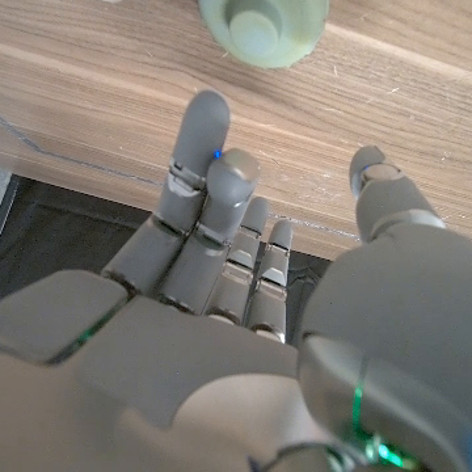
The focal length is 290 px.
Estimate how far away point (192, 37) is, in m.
0.187
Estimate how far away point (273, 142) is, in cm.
28.2
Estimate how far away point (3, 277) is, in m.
0.709
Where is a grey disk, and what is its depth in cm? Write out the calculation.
Pixel: (262, 24)
Edge pixels: (211, 34), (320, 34)
Size in pixels = 320 - 211 = 109 px
Real size: about 5.5 cm
Depth = focal length * real size / size in pixels = 290 * 5.5 / 109 = 14.6 cm
